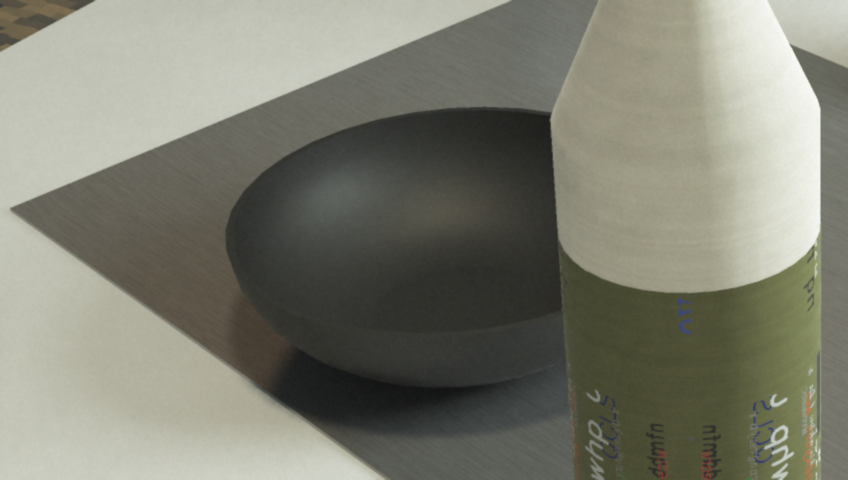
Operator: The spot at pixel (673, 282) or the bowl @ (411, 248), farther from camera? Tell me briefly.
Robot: The bowl @ (411, 248) is the farther one.
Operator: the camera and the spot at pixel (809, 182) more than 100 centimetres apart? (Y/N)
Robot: N.
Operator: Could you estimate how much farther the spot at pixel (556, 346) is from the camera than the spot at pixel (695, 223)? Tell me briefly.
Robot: About 20.4 centimetres.
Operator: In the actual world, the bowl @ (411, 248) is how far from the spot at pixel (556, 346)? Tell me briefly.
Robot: Around 13.8 centimetres, point to point.
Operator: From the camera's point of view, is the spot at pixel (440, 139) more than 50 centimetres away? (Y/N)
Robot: Y.
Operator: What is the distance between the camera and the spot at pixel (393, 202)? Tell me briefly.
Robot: 98.0 centimetres or so.
